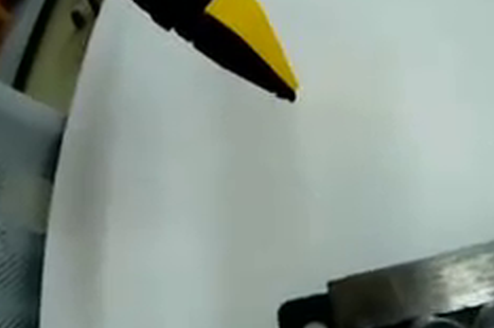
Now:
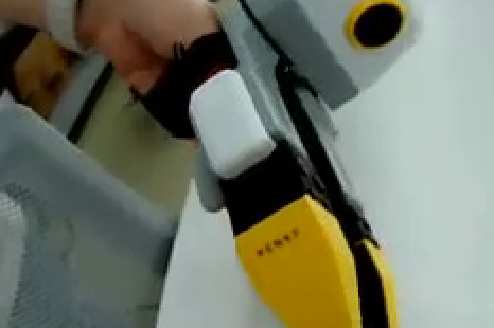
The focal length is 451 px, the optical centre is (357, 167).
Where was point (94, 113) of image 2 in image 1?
[39, 53]
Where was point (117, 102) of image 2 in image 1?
[61, 35]
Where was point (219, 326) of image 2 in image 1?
[107, 227]
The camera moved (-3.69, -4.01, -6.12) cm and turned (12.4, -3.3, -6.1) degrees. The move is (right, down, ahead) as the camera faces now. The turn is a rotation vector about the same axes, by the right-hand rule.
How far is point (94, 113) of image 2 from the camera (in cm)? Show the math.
Same point in image 1: (39, 53)
Lens distortion: too large to triangulate
Depth ≈ 150.7 cm
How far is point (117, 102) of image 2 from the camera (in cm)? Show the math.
Same point in image 1: (61, 35)
Lens distortion: too large to triangulate
Depth ≈ 153.0 cm
